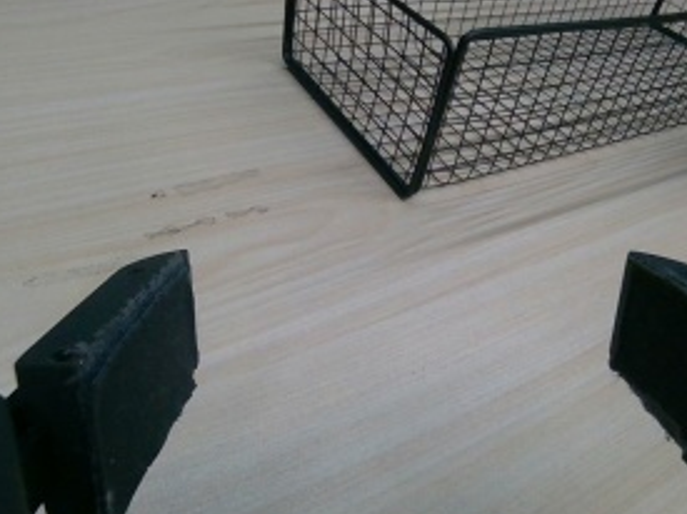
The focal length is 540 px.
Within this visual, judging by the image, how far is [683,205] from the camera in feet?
0.938

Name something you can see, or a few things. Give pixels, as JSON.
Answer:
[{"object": "basket", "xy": [578, 61]}]

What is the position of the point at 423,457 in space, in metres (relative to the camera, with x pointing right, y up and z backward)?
(0.026, -0.064, -0.173)

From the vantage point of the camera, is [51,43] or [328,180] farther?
[51,43]

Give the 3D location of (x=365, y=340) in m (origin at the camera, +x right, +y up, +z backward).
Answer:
(0.009, -0.031, -0.203)

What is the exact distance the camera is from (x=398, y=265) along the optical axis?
23.2cm

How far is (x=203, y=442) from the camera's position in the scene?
0.556ft

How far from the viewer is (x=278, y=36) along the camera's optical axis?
0.376 meters

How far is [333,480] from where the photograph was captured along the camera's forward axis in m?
0.165

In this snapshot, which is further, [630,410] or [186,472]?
[630,410]

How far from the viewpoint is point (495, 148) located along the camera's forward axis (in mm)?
304

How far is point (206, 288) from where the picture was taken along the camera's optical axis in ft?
0.697

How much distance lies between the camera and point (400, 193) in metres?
0.264

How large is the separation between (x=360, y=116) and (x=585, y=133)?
0.140 m

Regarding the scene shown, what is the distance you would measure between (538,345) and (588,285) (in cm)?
4.6

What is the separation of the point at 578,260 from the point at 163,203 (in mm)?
190

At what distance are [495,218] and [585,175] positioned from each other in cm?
7.4

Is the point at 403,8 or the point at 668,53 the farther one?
the point at 668,53
